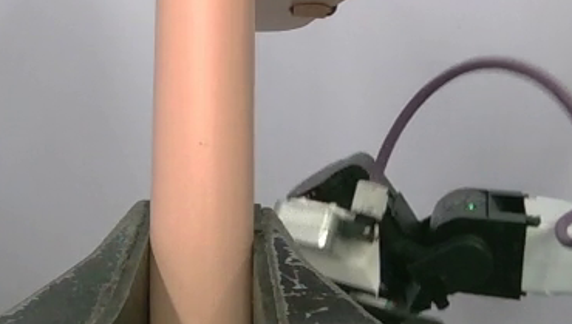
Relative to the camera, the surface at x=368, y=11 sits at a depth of 719 millimetres.
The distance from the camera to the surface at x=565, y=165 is 770 millimetres.
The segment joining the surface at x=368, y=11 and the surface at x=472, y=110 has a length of 159 millimetres.
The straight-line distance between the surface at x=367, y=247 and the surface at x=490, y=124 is 391 millimetres.
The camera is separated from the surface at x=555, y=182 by 775 millimetres.
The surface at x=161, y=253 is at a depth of 113 millimetres.
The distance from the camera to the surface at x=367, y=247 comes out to 417 millimetres.
